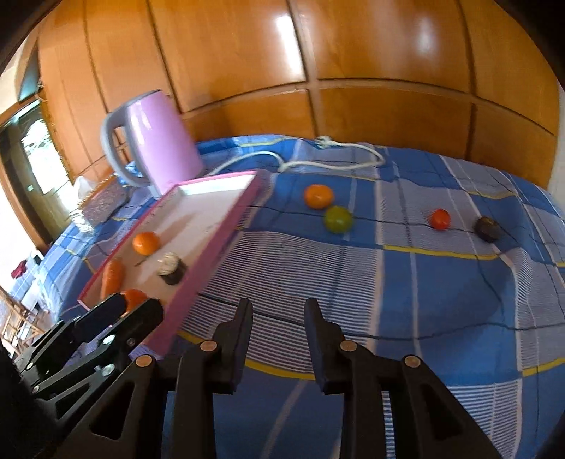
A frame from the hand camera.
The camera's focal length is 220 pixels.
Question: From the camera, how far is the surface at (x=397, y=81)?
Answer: 305 mm

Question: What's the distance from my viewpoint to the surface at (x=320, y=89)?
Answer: 384 mm

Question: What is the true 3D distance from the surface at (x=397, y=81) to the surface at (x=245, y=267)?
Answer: 476 mm

